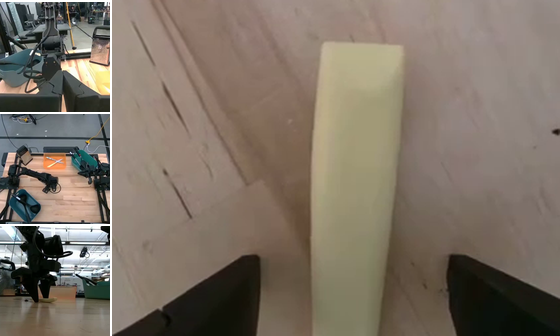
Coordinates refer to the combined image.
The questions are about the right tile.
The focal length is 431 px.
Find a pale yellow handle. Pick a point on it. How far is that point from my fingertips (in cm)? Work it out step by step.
Where the fingertips would meet: at (356, 278), depth ≈ 11.0 cm
Pale yellow handle: at (352, 226), depth ≈ 9.8 cm
Forward = object depth - fingertip depth = 9.8 - 11.0 = -1.2 cm
Right of the fingertips ≈ -0.2 cm
Down from the fingertips ≈ -1.4 cm
Straight-line distance = sqrt(forward^2 + right^2 + down^2) = sqrt((-1.2)^2 + (-0.2)^2 + (-1.4)^2) = 1.9 cm
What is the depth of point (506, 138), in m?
0.104
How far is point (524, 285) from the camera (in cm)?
8.4
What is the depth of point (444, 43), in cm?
10.1
